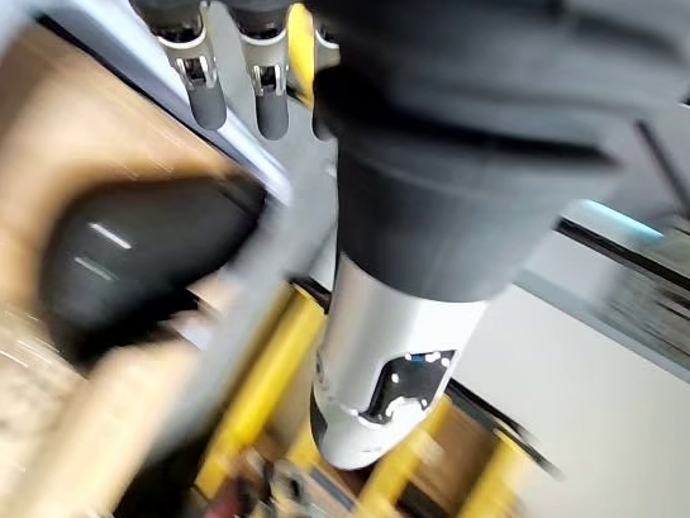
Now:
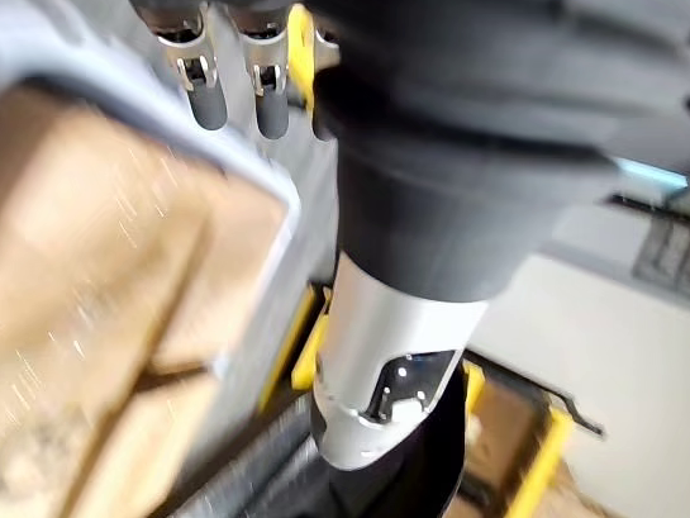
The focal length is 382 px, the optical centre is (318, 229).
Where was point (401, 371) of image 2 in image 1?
on the gripper
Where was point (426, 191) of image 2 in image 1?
on the gripper
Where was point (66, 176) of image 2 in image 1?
[83, 143]
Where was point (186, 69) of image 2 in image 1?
on the gripper
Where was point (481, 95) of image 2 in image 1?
on the gripper
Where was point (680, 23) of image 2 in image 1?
on the gripper
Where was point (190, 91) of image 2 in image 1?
on the gripper
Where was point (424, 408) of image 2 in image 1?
on the gripper
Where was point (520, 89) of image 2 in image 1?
on the gripper
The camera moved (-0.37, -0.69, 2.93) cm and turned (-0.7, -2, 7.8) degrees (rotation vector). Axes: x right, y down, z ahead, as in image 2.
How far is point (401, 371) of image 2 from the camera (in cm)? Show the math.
Match in image 1: it moves with the camera, so can't triangulate
Depth ≈ 10.5 cm
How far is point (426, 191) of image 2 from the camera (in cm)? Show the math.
Match in image 1: it moves with the camera, so can't triangulate
Depth ≈ 6.6 cm
